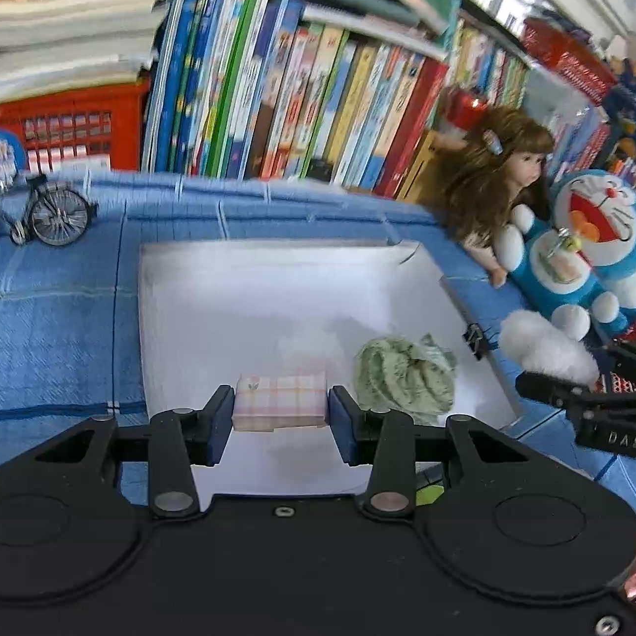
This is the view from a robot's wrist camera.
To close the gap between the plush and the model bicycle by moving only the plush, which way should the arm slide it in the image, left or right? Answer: left
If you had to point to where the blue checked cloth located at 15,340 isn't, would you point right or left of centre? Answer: right
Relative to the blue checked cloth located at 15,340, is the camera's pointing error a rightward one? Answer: yes
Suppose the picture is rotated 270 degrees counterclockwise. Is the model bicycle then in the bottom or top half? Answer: top
